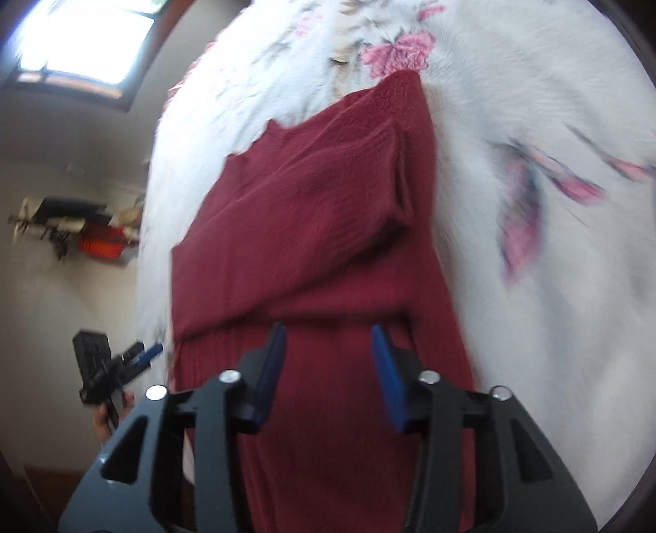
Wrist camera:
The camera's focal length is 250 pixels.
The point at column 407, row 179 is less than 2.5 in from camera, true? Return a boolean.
False

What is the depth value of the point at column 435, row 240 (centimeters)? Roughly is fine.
13

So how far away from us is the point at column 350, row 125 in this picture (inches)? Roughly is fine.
7

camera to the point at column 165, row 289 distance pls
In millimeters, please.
443

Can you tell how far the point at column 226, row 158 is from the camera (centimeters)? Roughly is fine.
33

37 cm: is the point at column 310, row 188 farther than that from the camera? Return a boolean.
False

